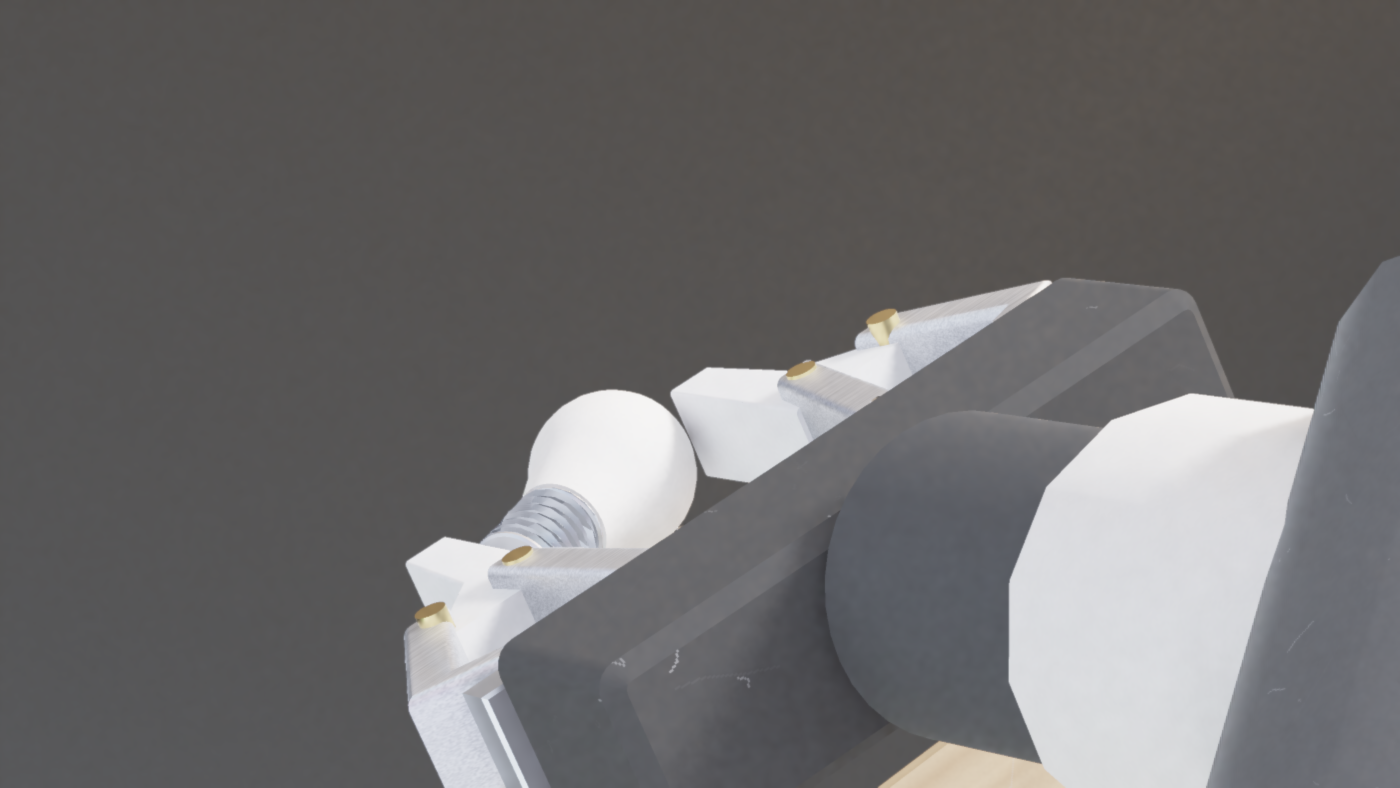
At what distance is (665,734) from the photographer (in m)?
0.728

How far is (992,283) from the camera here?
192.5 centimetres

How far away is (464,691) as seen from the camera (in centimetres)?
76.1

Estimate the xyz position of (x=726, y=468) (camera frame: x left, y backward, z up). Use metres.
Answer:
(-0.004, -0.833, -0.011)

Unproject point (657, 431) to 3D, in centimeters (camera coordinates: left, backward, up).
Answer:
(0.6, -82.7, -0.5)

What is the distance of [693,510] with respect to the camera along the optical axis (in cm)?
188.3

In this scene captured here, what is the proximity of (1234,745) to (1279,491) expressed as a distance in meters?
0.040

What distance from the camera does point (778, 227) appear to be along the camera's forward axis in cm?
193.6

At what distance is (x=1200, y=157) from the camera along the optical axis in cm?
194.9

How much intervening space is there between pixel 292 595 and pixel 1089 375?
1.127 metres

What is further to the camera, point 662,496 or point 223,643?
point 223,643

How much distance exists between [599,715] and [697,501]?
1156mm

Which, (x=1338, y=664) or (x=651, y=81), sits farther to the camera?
(x=651, y=81)

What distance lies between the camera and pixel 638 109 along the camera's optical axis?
1.959 metres

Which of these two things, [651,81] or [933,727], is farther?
[651,81]

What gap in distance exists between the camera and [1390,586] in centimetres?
62.1

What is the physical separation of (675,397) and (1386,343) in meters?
0.204
